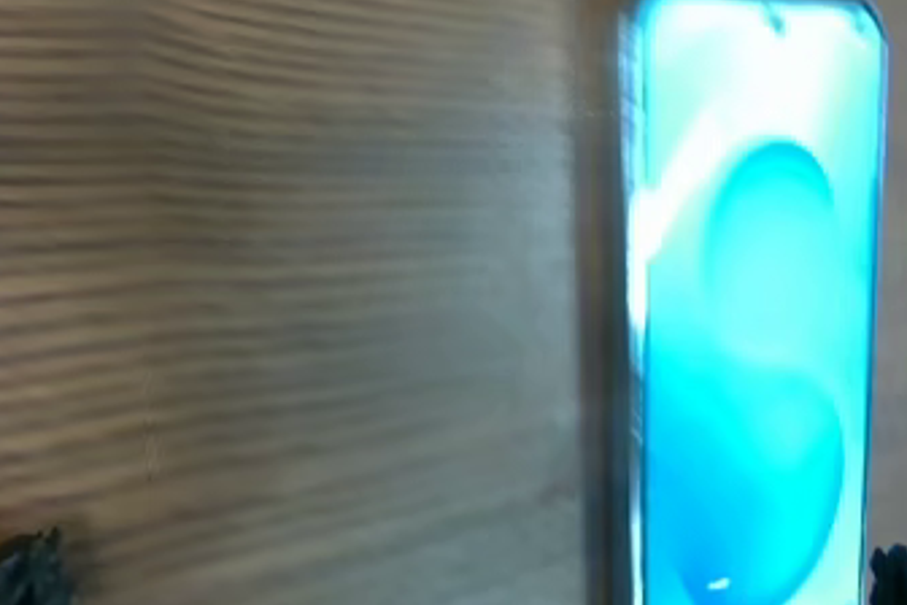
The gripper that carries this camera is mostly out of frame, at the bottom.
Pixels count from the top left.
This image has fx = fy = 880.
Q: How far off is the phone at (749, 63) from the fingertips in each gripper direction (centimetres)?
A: right: 4.6 centimeters, then up: 3.9 centimeters, then forward: 8.3 centimeters
